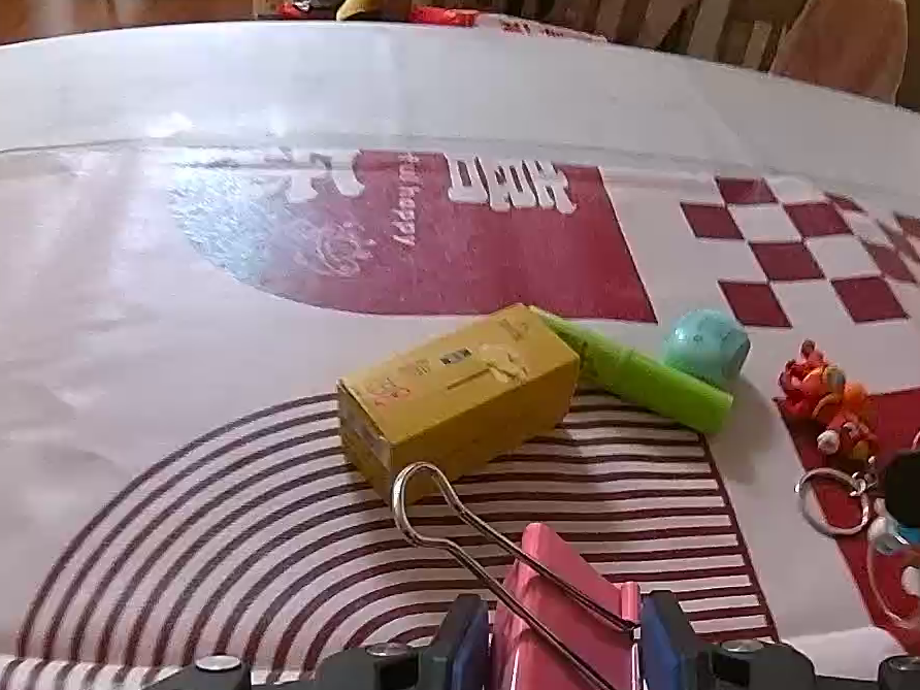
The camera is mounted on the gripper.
**To move the green tube closer to the middle of the picture, which way would it have to go, right or left?
(A) left
(B) right**
(A)

**If this picture were projected onto a screen, which side would the green tube be on for the audience in front: right or left?
(A) right
(B) left**
(A)

